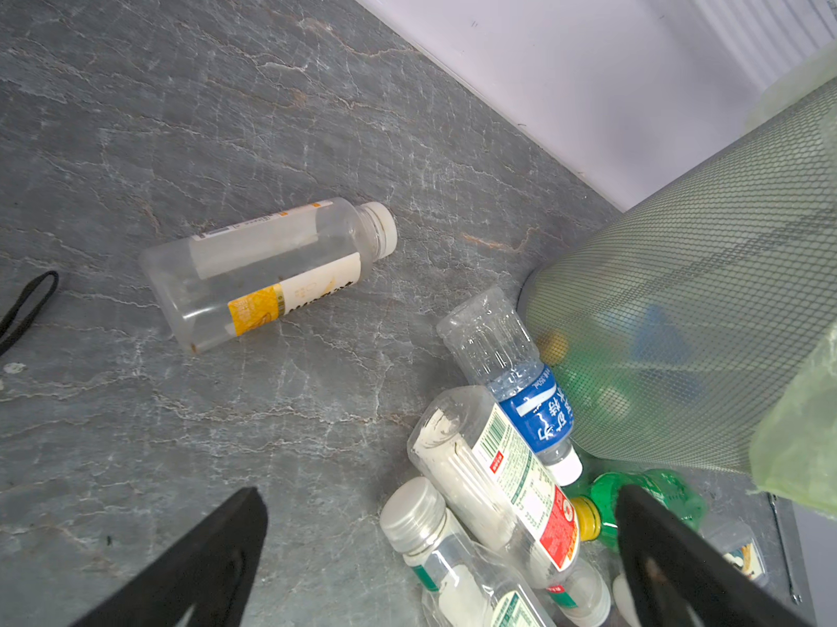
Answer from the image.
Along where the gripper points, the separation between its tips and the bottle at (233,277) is 11.4 cm.
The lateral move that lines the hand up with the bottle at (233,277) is 10.6 cm left.
